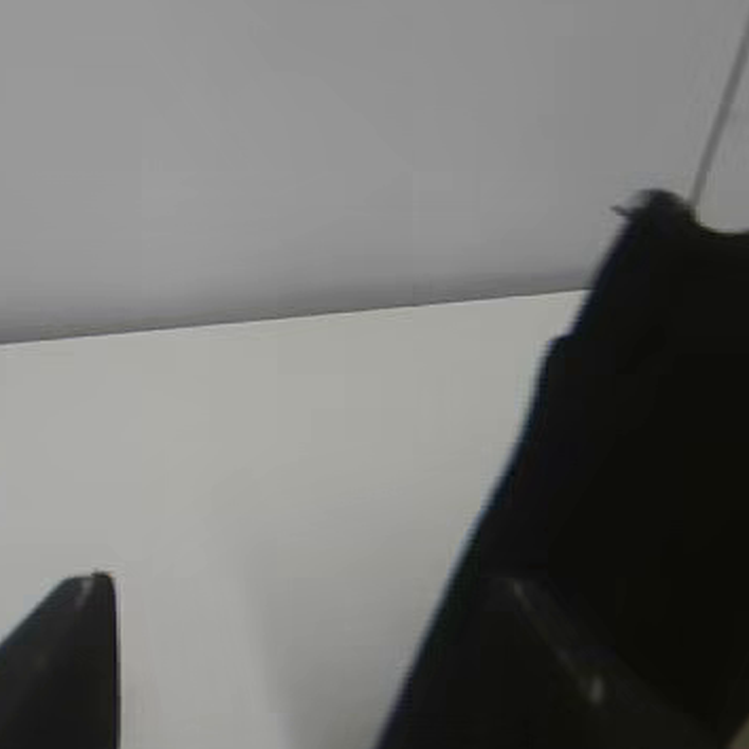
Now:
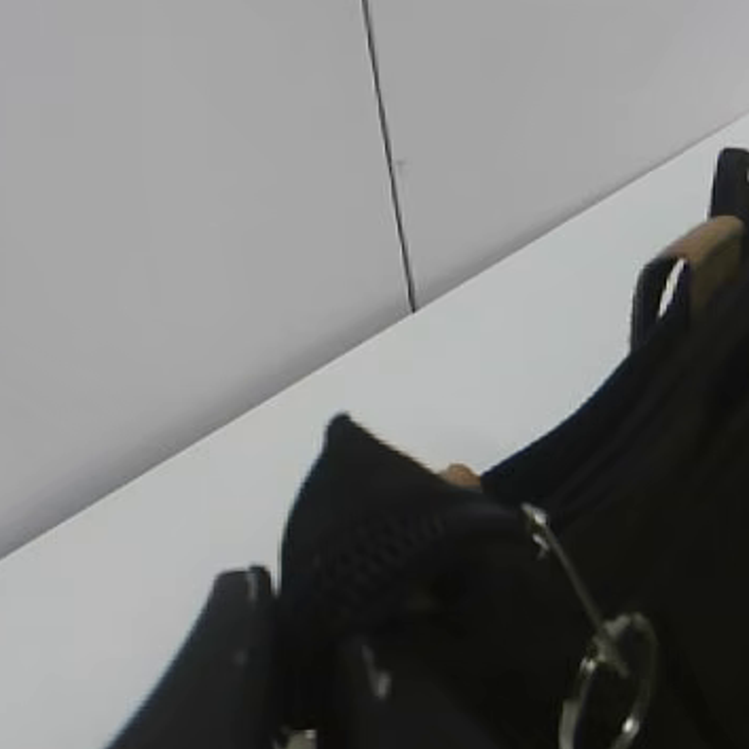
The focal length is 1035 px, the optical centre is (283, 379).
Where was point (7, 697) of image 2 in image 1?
[159, 442]
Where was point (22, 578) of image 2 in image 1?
[201, 359]
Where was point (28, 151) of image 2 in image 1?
out of view
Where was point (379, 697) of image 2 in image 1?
on the gripper
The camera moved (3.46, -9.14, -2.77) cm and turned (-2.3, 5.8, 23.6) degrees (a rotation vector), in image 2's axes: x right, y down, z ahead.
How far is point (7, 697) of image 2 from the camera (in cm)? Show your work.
Match in image 1: (159, 442)
Lens distortion: small
With the camera's turn undone = (159, 442) rotated by (2.3, -5.8, -23.6) degrees = (82, 469)
Disparity in y = 469 - 697 = -228 px
Pixels from centre = 469 - 379 = 90 px
Depth = (focal length × move down - pixels from centre × move ahead) / disparity = (1035 × (-9.14) - 90 × (-2.77)) / (-228) = (-9459.9 - (-249.3)) / (-228) = -9210.6 / (-228) = 40.4 cm
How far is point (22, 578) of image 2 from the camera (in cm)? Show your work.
Match in image 1: (201, 359)
Lens distortion: small
With the camera's turn undone = (201, 359) rotated by (2.3, -5.8, -23.6) degrees = (87, 375)
Disparity in y = 375 - 578 = -203 px
Pixels from centre = 375 - 379 = -4 px
Depth = (focal length × move down - pixels from centre × move ahead) / disparity = (1035 × (-9.14) - (-4) × (-2.77)) / (-203) = (-9459.9 - 11.08) / (-203) = -9470.98 / (-203) = 46.7 cm
